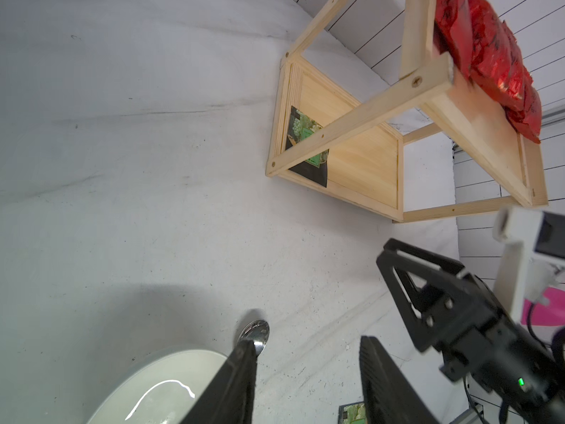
the red sachet located at 451,16 lateral displacement from the jaws:
4.4 inches to the right
the red sachet located at 451,16 depth along approach from fingertips:
6.2 inches
Up/down to aim the gripper at the red sachet located at 451,16 (camera frame):
up
